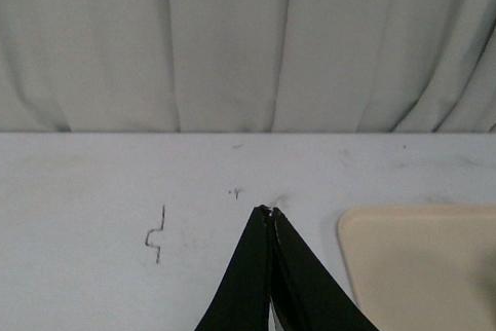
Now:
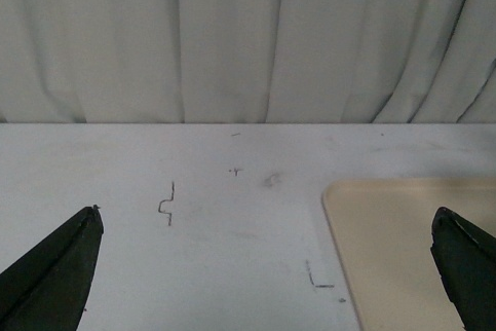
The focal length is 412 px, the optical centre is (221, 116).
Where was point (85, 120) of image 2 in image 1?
[69, 129]
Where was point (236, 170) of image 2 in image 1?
[237, 191]
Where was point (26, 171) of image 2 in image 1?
out of view
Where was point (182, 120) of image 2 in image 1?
[177, 129]
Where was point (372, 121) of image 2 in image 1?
[393, 130]
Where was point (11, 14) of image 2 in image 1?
out of view
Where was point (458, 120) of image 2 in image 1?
[492, 129]
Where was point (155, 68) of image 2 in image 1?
[144, 72]
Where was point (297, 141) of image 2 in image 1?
[307, 154]
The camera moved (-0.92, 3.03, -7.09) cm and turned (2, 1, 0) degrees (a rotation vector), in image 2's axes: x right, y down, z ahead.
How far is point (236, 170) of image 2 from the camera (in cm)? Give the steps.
Same point in image 1: (237, 191)
Lens distortion: small
Corrected for the turn = (237, 191) rotated by (-2, -1, 0) degrees = (230, 206)
Disparity in y = 206 - 170 = 36 px
Pixels from centre = 206 - 116 = 90 px
Depth = (focal length * move down - pixels from centre * move ahead) / disparity = (412 * 3.03 - 90 * (-7.09)) / 36 = (1248.36 - (-638.1)) / 36 = 1886.46 / 36 = 52.4 cm
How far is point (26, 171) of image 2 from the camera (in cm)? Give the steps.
Same point in image 1: out of view, so can't triangulate
Depth by eye ≈ 51.6 cm
